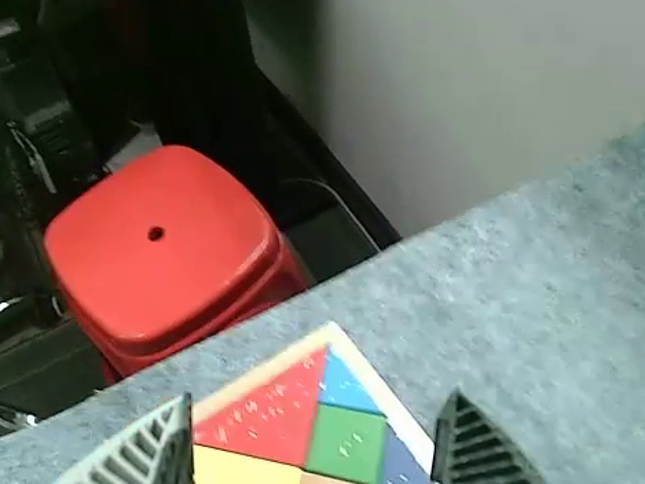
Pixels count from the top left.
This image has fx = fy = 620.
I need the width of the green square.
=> about 30 mm
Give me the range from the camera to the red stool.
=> about 572 mm
